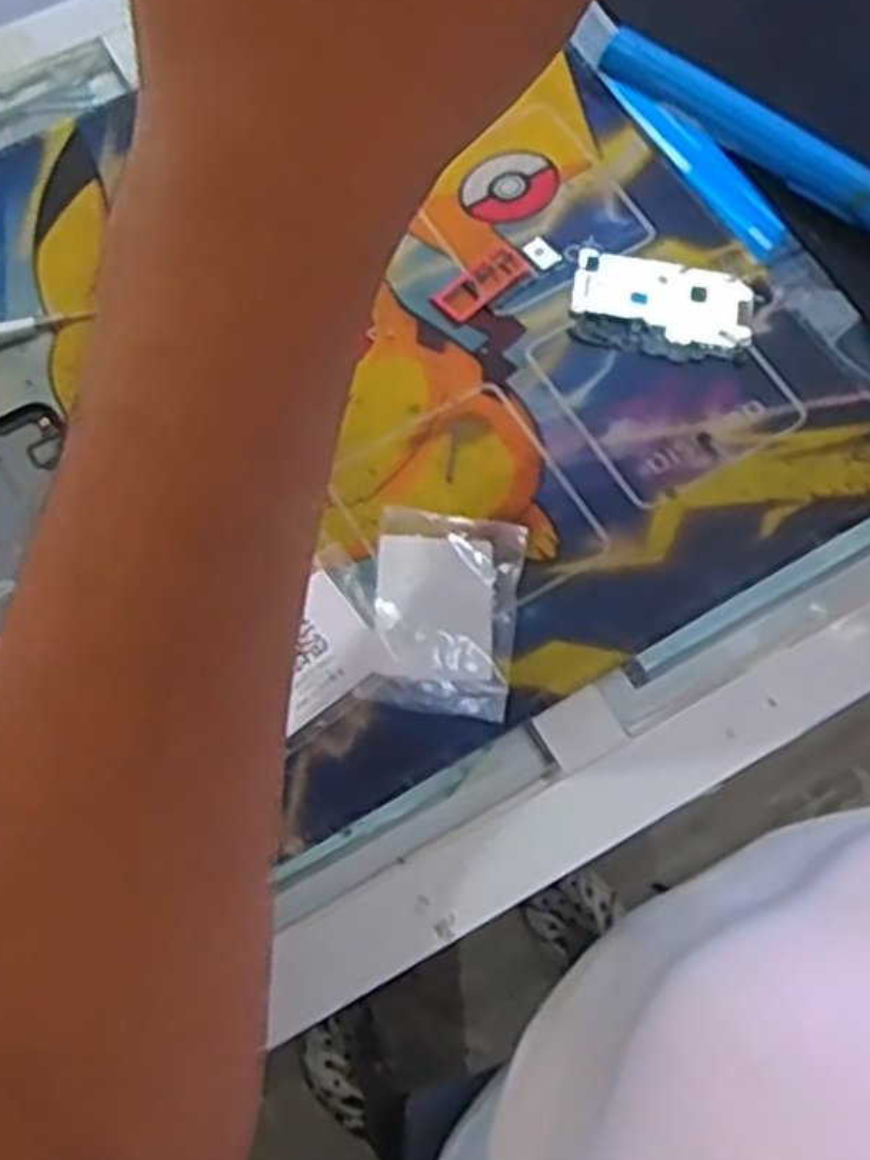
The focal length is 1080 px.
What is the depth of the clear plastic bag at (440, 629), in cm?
36.5
